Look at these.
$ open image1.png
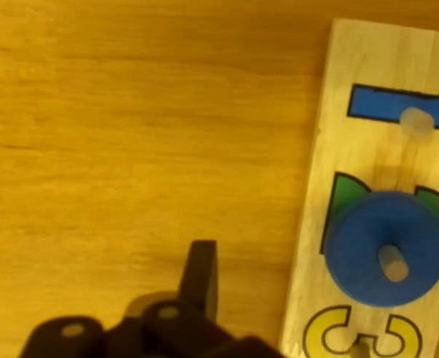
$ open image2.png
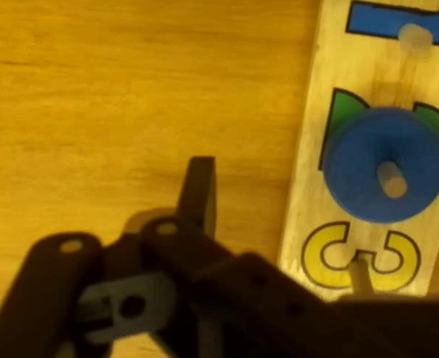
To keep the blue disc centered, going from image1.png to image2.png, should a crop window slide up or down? up
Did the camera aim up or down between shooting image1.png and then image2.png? down
